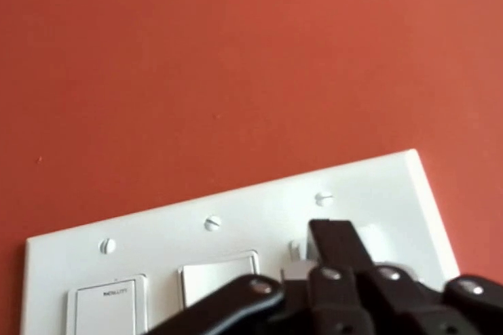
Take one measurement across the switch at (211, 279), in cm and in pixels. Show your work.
Physical size ≈ 3.1 cm
Edges: (182, 286), (259, 269)
Apparent size = √((259 − 182)² + (286 − 269)²) = 79 px
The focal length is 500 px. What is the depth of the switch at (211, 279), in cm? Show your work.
Distance = focal length × physical size / apparent size = 500 × 3.1 / 79 = 19.6 cm
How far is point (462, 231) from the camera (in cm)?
18.1
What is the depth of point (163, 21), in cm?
24.7
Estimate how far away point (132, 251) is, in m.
0.210
